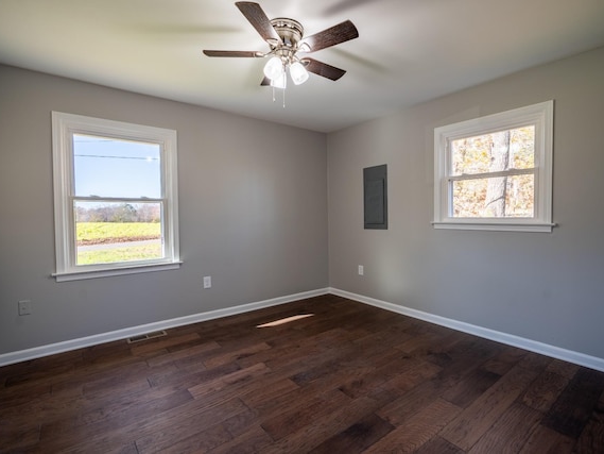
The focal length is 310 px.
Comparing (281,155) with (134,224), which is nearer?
(134,224)

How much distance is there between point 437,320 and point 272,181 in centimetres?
256

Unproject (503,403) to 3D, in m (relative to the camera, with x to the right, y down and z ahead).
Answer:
(1.28, 1.12, 1.94)

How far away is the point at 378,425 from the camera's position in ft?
5.79

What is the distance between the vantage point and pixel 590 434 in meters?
1.66

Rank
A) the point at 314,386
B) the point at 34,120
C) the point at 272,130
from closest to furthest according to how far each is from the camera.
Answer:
the point at 314,386
the point at 34,120
the point at 272,130

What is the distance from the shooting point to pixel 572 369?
2.31 metres

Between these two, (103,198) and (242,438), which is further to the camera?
(103,198)

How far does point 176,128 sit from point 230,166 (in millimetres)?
702

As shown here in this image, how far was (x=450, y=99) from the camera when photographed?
312cm

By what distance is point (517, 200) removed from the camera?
2744 mm

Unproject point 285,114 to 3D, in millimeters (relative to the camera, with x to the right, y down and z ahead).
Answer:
(-202, -1352, 3727)

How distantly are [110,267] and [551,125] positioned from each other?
13.3 ft

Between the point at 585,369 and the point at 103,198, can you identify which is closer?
the point at 585,369

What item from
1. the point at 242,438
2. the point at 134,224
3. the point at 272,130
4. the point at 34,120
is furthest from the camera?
the point at 272,130

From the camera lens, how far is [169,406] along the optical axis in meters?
1.98

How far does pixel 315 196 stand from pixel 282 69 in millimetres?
2607

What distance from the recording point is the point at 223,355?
105 inches

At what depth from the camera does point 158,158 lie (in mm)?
3256

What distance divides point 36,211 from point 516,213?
13.6 feet

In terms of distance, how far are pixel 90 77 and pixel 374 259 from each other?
3504mm

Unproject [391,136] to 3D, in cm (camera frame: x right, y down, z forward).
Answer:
(108, -109, 372)

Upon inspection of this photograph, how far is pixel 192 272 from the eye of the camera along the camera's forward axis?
11.4 ft
